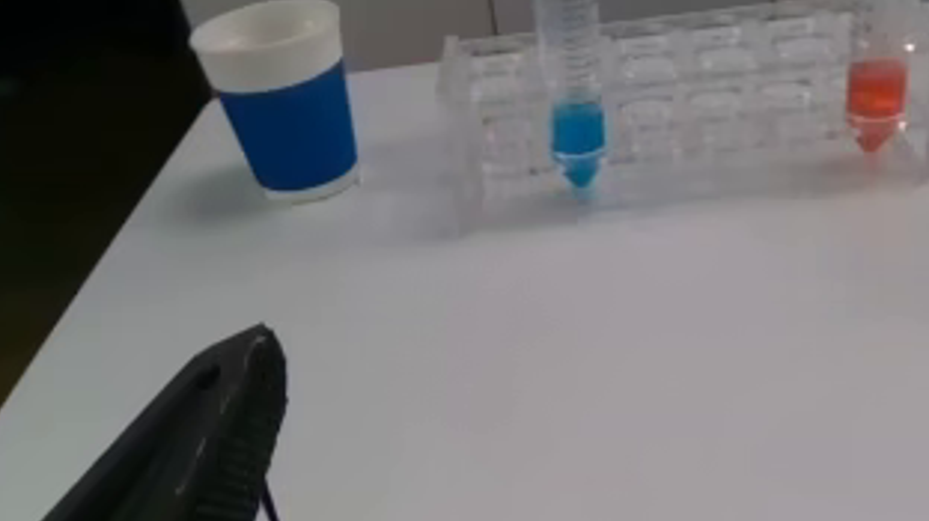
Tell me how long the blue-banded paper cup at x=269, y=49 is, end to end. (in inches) 4.2
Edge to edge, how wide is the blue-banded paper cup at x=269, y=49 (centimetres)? 6.3
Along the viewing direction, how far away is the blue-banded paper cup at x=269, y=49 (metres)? 0.471
